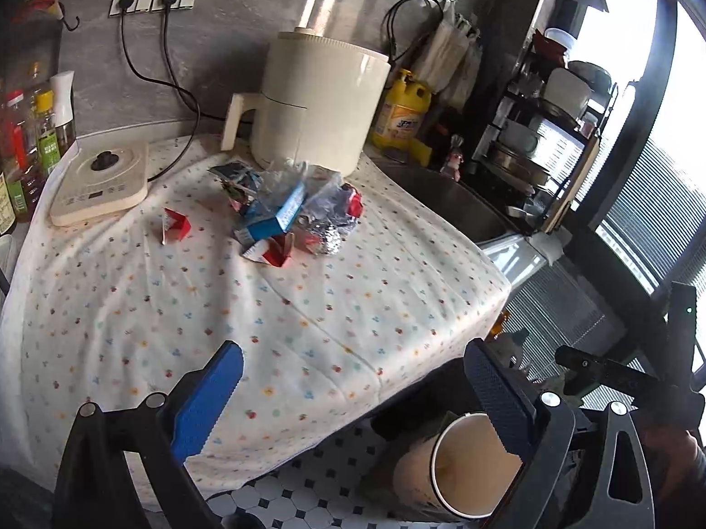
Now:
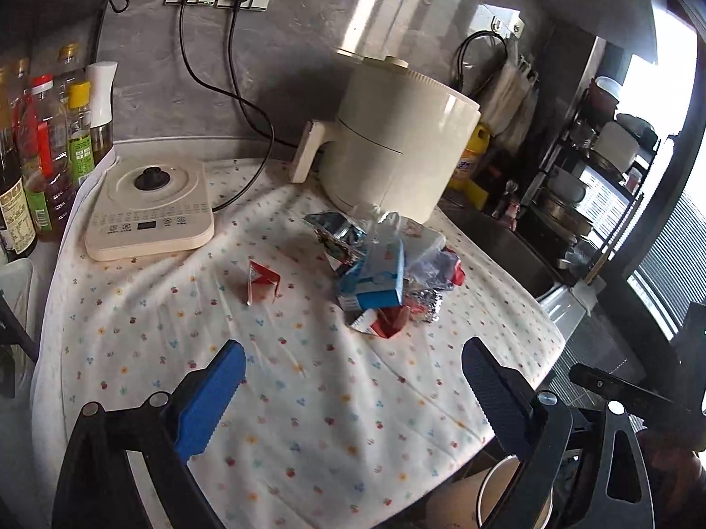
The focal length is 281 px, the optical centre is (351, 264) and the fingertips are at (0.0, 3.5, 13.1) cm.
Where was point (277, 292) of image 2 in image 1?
[188, 234]
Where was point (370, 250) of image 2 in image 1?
[274, 194]
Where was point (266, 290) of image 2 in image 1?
[180, 233]
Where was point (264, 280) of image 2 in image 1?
[179, 225]
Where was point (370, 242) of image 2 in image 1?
[277, 189]
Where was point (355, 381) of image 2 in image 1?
[237, 299]
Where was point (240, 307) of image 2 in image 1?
[157, 247]
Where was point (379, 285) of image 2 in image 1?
[265, 216]
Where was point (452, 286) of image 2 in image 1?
[352, 220]
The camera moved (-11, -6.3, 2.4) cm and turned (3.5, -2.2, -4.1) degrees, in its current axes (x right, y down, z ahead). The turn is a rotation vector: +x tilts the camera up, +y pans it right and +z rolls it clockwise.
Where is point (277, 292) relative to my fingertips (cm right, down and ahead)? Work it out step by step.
Same point in image 1: (188, 234)
Lens distortion: too large to triangulate
Depth ≈ 29.3 cm
Right of the camera ≈ -8.0 cm
Down from the camera ≈ 3.0 cm
From the fingertips = (right, down, depth) − fingertips = (-8.0, 3.0, 29.3) − (0.0, 3.5, 13.1) = (-8.0, -0.5, 16.2) cm
If I closed now, would that point be between the fingertips? no
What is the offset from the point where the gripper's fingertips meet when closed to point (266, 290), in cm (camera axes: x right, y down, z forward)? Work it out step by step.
Same point in image 1: (180, 233)
Lens distortion: too large to triangulate
Depth ≈ 29.0 cm
Right of the camera ≈ -9.2 cm
Down from the camera ≈ 2.7 cm
From the fingertips = (right, down, depth) − fingertips = (-9.2, 2.7, 29.0) − (0.0, 3.5, 13.1) = (-9.2, -0.8, 15.9) cm
If I closed now, would that point be between the fingertips? no
